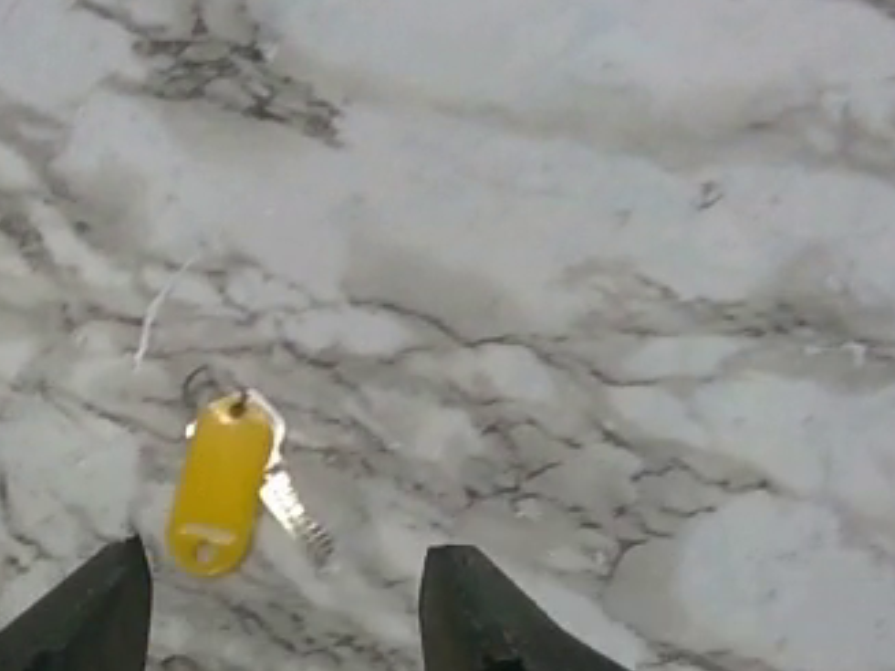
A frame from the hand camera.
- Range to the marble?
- 29.9 cm
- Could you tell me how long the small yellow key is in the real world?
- 4.9 cm
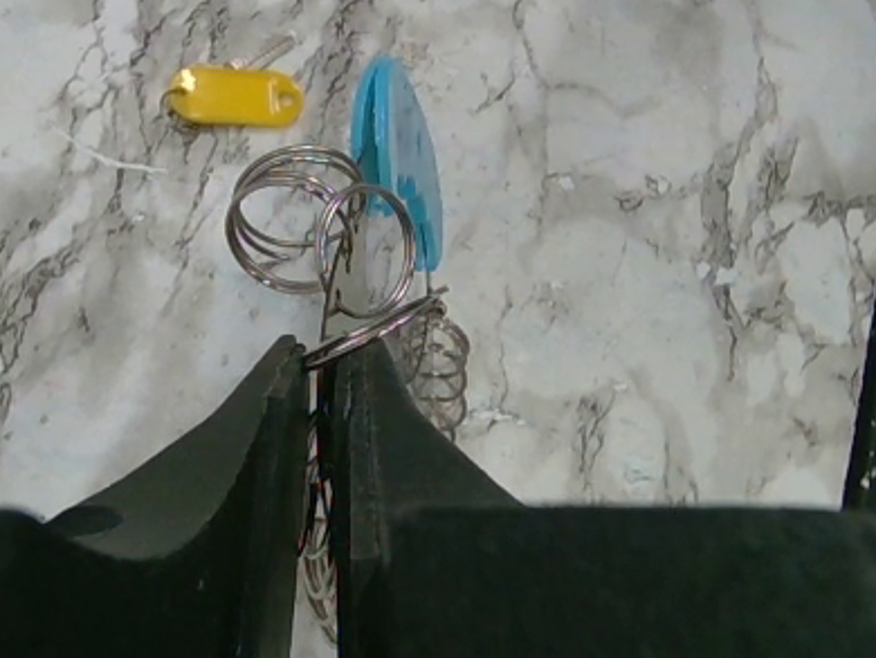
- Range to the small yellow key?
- 31.1 cm
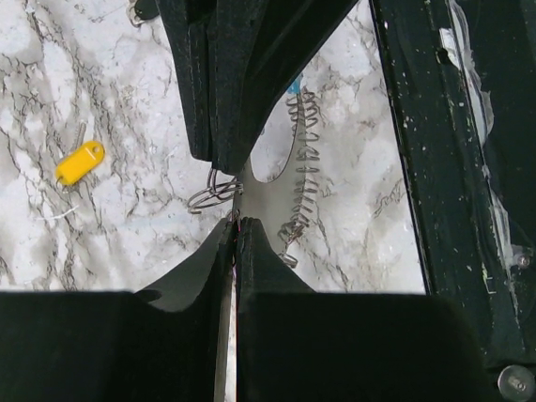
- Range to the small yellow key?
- 32.5 cm
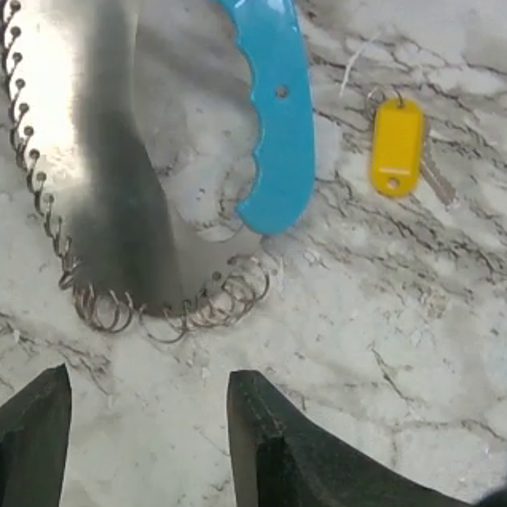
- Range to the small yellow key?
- 29.2 cm
